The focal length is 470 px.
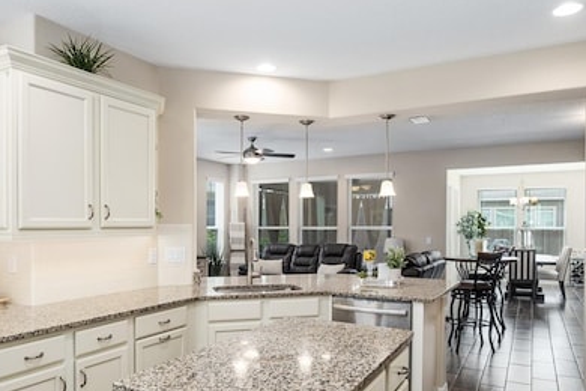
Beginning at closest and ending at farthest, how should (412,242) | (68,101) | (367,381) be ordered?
(367,381) < (68,101) < (412,242)

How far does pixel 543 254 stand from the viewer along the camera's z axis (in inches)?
438

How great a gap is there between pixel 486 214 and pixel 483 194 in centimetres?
48

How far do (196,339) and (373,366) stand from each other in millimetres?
1973

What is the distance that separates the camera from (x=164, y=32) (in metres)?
3.30

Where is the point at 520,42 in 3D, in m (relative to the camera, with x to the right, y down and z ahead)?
(1.65, -1.10, 3.56)

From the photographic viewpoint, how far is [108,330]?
8.74 feet

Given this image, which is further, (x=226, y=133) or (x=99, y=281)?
(x=226, y=133)

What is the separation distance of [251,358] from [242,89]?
2872 mm

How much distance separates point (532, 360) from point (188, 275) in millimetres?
3661

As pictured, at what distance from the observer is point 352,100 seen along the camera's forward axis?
4.40 meters

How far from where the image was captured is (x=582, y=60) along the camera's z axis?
3528 millimetres

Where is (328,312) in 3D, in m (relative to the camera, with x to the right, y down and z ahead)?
(0.27, 0.92, 3.67)

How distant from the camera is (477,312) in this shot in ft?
21.0

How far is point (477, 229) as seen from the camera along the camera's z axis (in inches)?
376

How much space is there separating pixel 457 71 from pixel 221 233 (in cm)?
749

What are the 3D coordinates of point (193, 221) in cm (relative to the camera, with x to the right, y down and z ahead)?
(-86, 23, 398)

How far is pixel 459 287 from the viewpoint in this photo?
5692 mm

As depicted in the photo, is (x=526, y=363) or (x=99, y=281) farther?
(x=526, y=363)

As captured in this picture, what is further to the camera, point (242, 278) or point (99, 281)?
point (242, 278)

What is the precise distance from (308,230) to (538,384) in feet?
21.2

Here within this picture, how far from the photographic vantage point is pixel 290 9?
297 centimetres

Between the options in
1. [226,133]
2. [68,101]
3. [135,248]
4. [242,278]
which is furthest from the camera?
[226,133]
